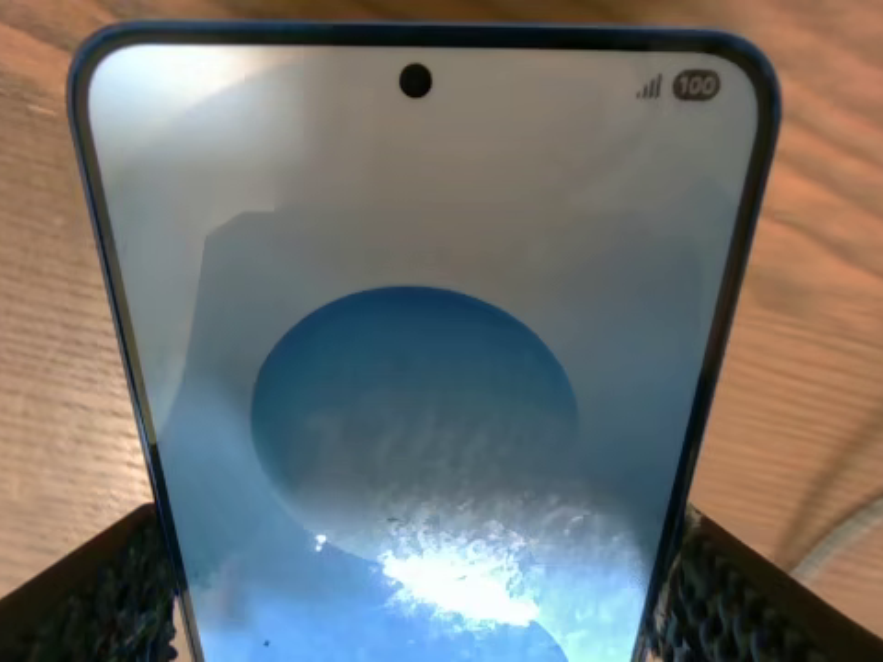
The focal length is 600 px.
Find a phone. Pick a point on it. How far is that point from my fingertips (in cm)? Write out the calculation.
Where the fingertips would meet: pixel (419, 543), depth ≈ 9.5 cm
Phone: pixel (424, 212), depth ≈ 7.0 cm
Forward = object depth - fingertip depth = 7.0 - 9.5 = -2.5 cm
Right of the fingertips ≈ 0.1 cm
Down from the fingertips ≈ -4.8 cm
Straight-line distance = sqrt(forward^2 + right^2 + down^2) = sqrt((-2.5)^2 + 0.1^2 + (-4.8)^2) = 5.4 cm
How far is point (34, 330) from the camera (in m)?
0.15
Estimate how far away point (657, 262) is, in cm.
7.2
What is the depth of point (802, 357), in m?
0.18
